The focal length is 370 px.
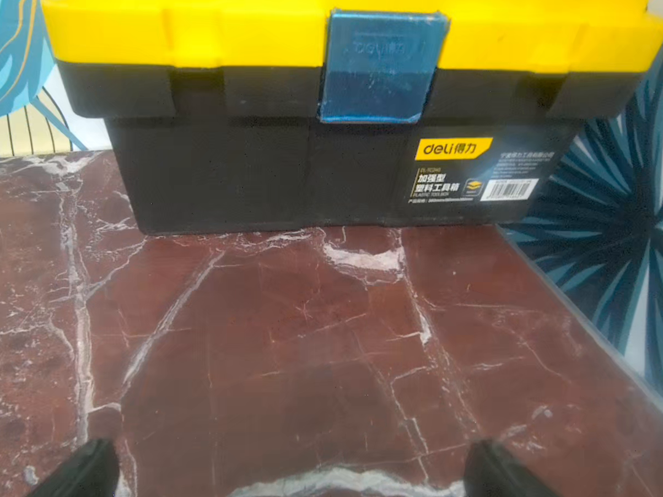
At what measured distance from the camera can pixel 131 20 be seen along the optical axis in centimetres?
17.6

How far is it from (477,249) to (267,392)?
0.208m

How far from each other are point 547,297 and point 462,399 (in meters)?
0.117

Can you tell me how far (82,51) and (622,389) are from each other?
0.358 meters

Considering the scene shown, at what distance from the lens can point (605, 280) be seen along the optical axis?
33.5cm

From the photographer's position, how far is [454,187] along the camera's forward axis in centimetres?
30.3

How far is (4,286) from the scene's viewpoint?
233mm

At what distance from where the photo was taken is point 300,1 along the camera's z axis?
7.65 inches

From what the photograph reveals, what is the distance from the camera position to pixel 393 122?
24.0 cm

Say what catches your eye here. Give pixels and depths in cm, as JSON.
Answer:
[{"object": "yellow-and-black toolbox", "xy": [340, 65], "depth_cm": 20.9}]

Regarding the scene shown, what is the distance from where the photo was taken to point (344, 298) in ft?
0.882

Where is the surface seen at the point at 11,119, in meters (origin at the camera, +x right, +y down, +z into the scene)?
(-0.331, -0.124, 0.346)

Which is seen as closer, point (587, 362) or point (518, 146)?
point (587, 362)

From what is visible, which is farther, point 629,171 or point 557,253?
point 557,253

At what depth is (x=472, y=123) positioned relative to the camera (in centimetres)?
26.4

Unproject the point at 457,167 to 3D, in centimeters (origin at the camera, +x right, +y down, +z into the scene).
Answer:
(9.1, -5.7, 28.9)

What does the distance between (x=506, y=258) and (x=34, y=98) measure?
46.7 centimetres

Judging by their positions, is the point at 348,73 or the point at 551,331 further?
the point at 551,331
